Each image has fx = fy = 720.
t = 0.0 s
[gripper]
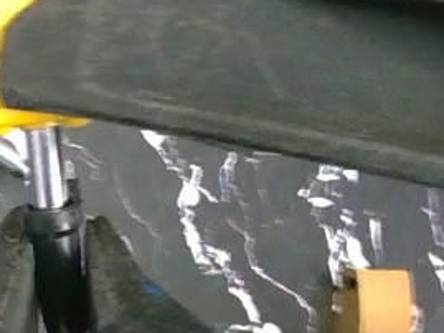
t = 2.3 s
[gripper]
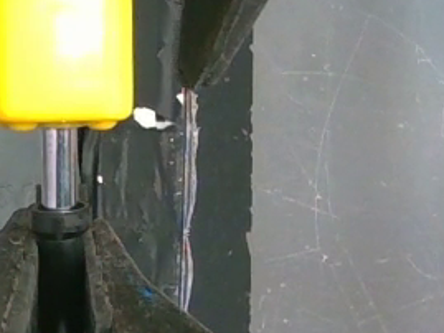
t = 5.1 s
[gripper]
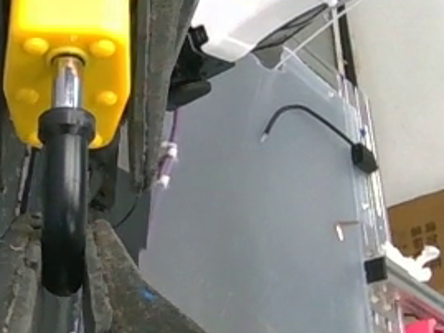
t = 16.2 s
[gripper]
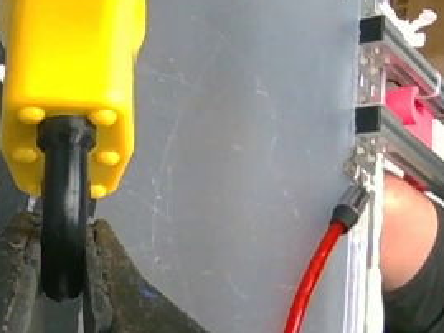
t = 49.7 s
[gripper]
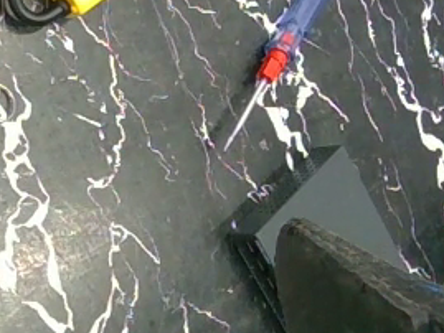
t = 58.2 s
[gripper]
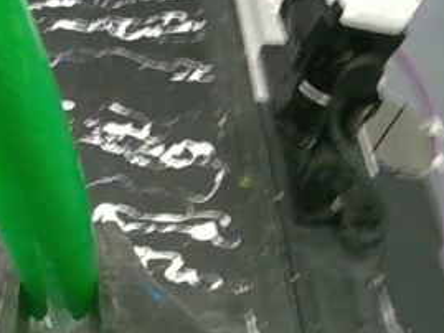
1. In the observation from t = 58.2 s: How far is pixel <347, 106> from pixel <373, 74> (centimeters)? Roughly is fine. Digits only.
4
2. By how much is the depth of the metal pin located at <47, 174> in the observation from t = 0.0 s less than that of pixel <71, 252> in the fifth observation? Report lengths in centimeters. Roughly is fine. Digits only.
27
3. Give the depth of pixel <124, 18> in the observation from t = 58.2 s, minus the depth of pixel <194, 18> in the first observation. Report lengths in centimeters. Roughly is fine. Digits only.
60
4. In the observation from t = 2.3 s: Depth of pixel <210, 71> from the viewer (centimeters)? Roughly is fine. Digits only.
15
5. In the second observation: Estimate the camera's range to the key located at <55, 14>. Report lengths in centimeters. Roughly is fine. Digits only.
10
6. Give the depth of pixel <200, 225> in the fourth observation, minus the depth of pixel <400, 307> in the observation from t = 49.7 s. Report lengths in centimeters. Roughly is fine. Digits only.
45
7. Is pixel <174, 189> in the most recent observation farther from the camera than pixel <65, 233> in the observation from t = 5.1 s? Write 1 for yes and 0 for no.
1
